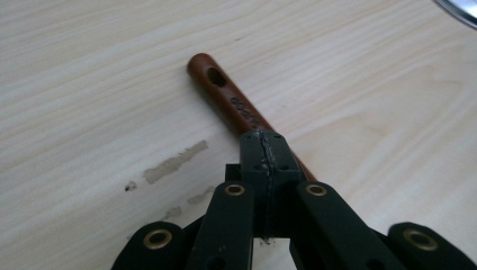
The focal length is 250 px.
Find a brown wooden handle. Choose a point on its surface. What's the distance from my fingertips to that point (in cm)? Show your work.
Where the fingertips would meet: pixel (259, 151), depth ~ 11.4 cm
Brown wooden handle: pixel (239, 114), depth ~ 12.7 cm
Forward = object depth - fingertip depth = 12.7 - 11.4 = 1.3 cm
Right of the fingertips ~ -0.9 cm
Down from the fingertips ~ -1.8 cm
Distance = sqrt(forward**2 + right**2 + down**2) = sqrt(1.3**2 + (-0.9)**2 + (-1.8)**2) = 2.4 cm
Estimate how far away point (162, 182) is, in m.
0.13
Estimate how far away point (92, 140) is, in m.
0.14
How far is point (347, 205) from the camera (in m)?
0.06
